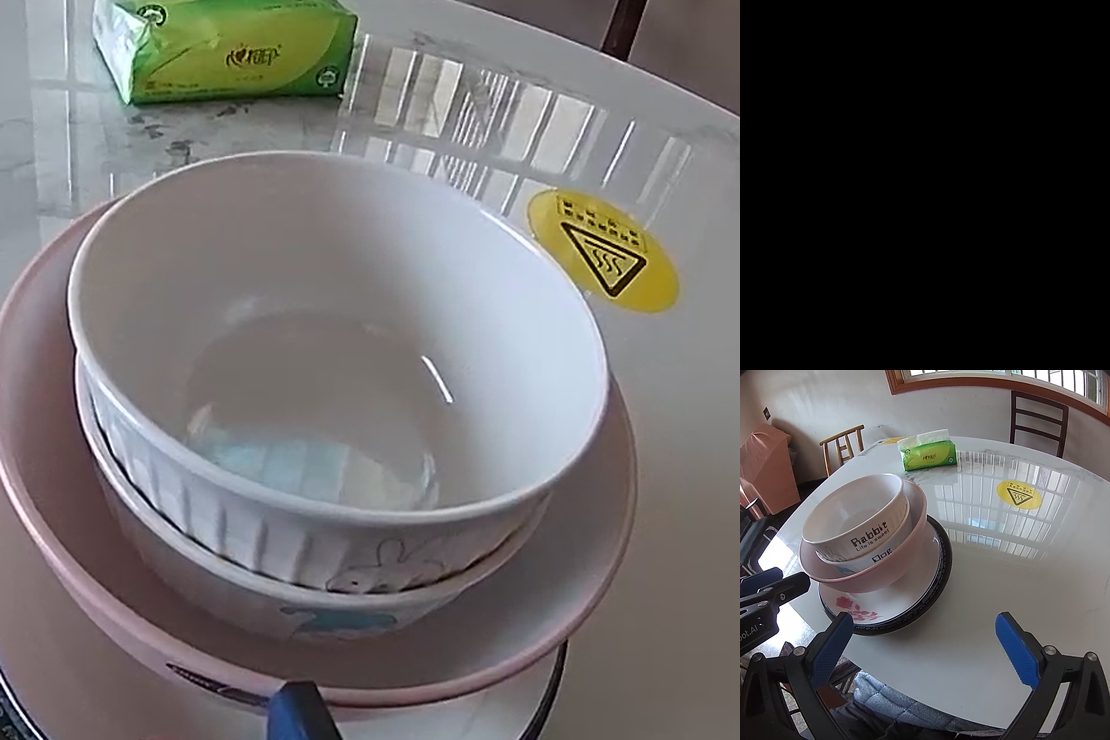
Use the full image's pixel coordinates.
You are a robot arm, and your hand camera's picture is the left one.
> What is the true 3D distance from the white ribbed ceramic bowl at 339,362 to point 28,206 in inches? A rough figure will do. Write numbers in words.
eight inches
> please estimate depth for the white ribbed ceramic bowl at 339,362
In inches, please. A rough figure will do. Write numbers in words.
eight inches
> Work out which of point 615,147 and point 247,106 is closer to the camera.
point 247,106
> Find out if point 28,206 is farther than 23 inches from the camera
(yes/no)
no
